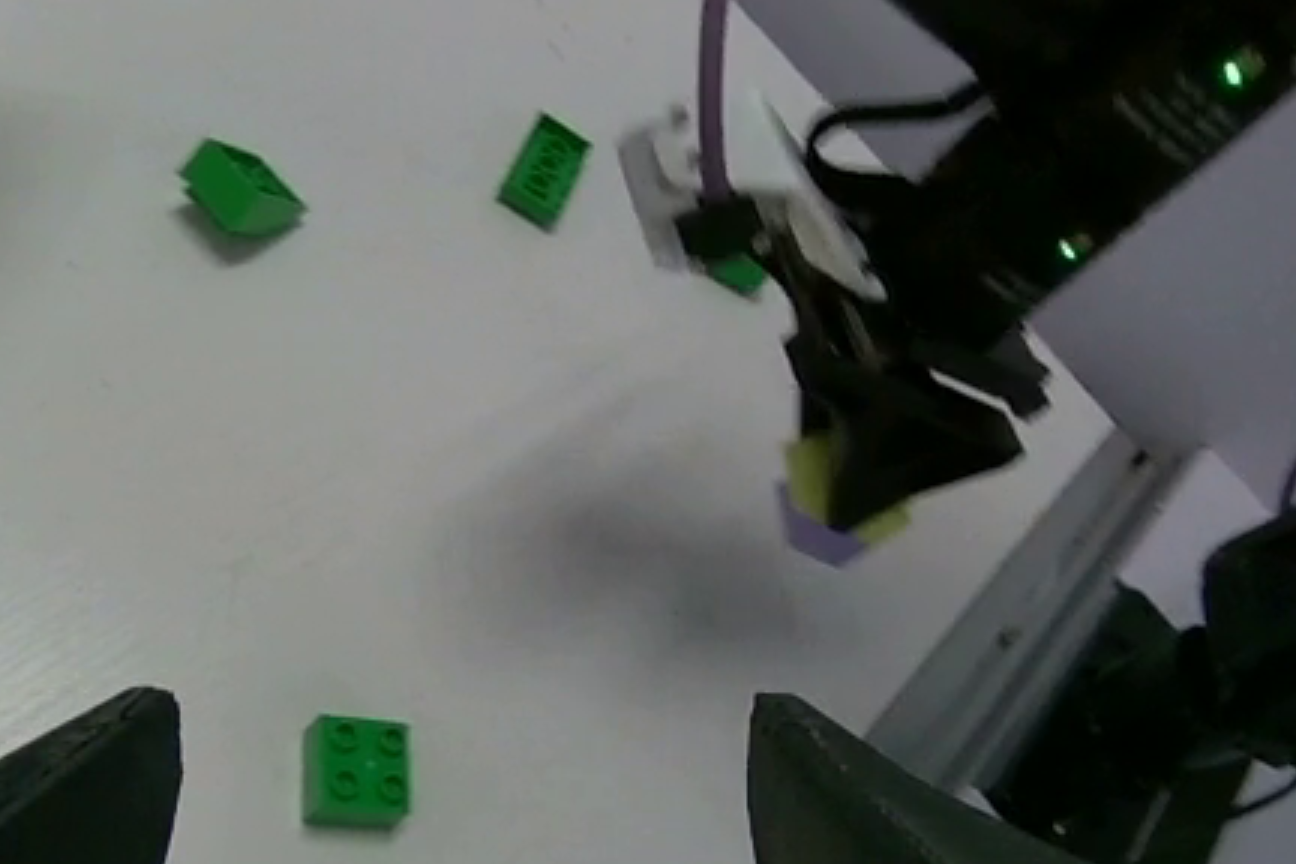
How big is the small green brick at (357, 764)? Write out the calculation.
Actual span: about 3.5 cm
Edges: (357, 718), (357, 826)
Apparent span = 826 - 718 = 108 px
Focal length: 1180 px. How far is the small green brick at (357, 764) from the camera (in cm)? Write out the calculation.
Depth = focal length * actual span / apparent span = 1180 * 3.5 / 108 = 38.2 cm
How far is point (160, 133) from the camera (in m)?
0.49
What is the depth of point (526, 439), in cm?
50.0
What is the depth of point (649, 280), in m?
0.58
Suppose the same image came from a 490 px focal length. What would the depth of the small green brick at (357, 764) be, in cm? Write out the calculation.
Depth = focal length * actual span / apparent span = 490 * 3.5 / 108 = 15.9 cm
